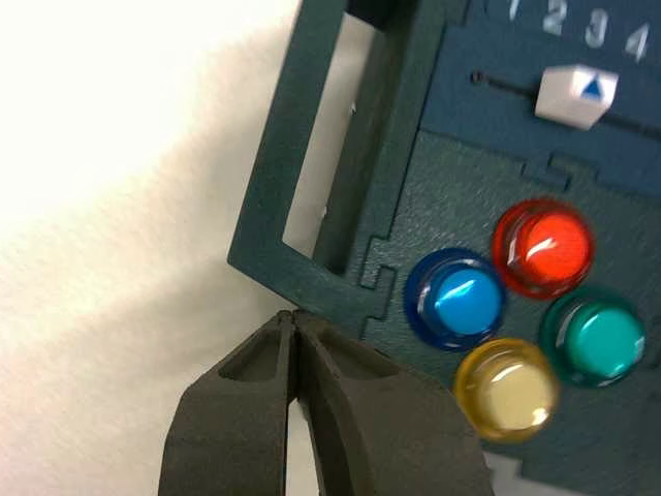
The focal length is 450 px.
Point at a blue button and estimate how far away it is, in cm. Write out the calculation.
Pixel: (468, 291)
Edge pixels: (467, 269), (467, 334)
Apparent span = 334 - 269 = 65 px
Physical span ~ 2.3 cm
Depth = focal length * physical span / apparent span = 450 * 2.3 / 65 = 15.9 cm
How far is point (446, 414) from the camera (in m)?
0.07
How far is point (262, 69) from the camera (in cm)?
23.2
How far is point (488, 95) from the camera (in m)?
0.17
